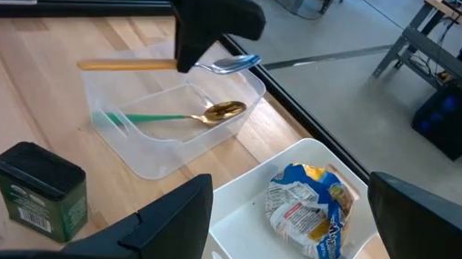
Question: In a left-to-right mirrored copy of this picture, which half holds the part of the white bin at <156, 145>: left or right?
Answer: Right.

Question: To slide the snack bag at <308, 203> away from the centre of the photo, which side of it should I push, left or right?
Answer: Left.

